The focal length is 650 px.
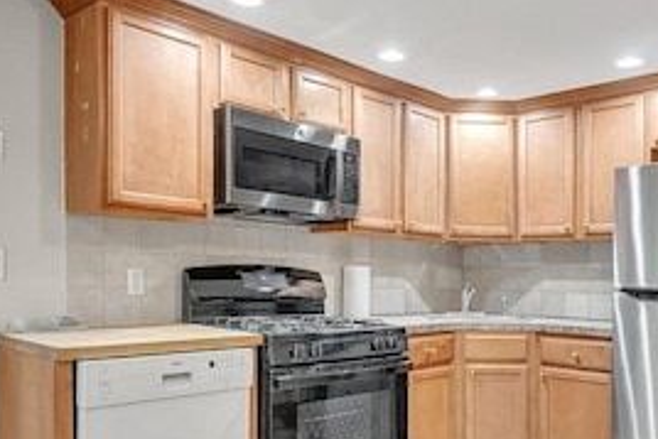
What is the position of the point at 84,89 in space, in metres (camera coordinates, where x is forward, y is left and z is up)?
(2.68, 0.93, 0.49)

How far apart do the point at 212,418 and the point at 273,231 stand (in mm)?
1274

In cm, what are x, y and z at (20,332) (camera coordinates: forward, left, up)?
(251, 114, -44)

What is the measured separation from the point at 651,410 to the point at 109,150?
2486 millimetres

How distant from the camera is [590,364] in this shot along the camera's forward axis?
10.2ft

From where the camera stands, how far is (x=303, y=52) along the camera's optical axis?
3223mm

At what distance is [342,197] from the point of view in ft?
10.7

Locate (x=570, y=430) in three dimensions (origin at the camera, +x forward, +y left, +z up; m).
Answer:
(3.15, -1.25, -1.09)

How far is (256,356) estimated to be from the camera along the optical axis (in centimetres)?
252

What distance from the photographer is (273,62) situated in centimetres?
314

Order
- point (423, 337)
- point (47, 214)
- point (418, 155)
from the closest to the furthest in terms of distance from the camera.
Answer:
1. point (47, 214)
2. point (423, 337)
3. point (418, 155)

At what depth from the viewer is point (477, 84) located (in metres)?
3.71

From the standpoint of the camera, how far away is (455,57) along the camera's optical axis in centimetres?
327

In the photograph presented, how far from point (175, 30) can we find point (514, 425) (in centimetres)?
250

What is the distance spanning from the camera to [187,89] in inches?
111

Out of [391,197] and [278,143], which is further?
[391,197]

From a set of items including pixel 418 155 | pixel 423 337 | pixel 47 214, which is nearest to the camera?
pixel 47 214

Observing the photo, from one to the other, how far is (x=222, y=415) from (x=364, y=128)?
1777mm

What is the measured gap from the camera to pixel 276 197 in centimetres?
295

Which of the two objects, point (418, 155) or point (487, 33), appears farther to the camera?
point (418, 155)

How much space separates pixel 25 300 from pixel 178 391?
0.78 metres

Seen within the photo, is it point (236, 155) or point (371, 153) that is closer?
point (236, 155)

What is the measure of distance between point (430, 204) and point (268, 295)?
3.85 feet
